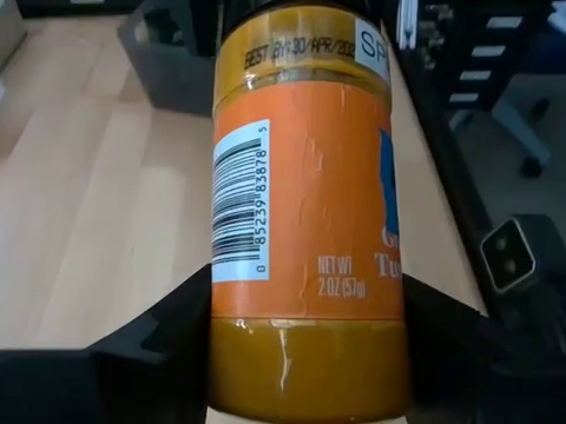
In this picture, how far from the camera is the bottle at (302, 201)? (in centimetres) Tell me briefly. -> 7.4 cm from the camera.
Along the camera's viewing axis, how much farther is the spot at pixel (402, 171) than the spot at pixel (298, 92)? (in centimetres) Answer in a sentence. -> It's 29.9 cm deeper.
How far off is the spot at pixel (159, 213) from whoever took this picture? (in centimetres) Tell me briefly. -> About 33.8 cm.
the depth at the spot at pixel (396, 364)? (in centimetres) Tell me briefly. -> Roughly 7.4 cm from the viewpoint.
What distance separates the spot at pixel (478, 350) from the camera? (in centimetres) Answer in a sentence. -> I'd estimate 6.3 cm.
